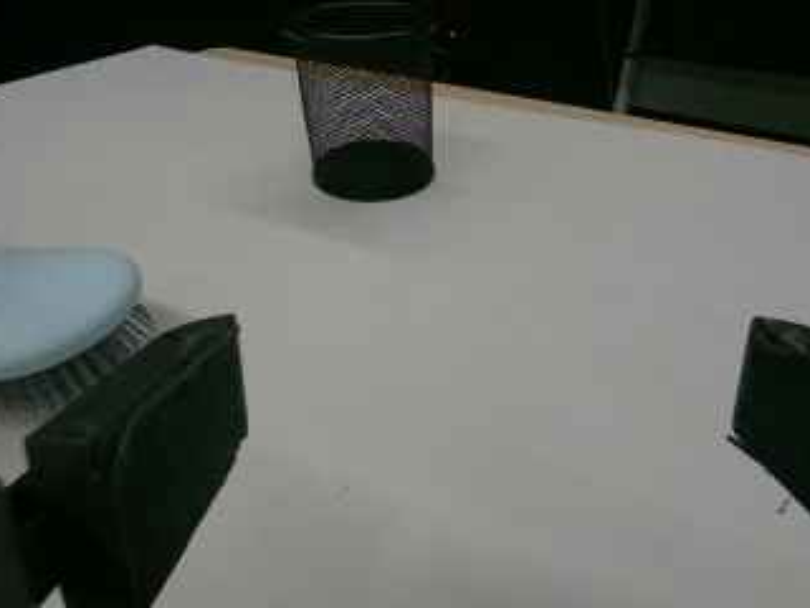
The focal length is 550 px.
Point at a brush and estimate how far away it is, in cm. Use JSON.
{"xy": [24, 317], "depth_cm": 19.1}
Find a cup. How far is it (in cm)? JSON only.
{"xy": [363, 41], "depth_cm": 28.4}
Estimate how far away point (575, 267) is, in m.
0.293
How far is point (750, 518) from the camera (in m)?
0.182
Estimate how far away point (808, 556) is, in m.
0.172
